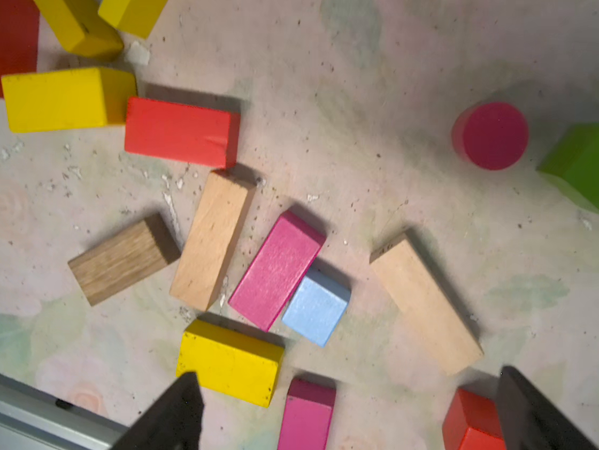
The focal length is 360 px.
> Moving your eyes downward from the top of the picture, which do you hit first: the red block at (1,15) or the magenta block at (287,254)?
the red block
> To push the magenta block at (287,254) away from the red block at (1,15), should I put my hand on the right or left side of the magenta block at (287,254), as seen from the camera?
left
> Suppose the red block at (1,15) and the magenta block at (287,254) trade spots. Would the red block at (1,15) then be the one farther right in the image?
yes
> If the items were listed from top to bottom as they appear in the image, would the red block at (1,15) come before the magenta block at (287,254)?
yes
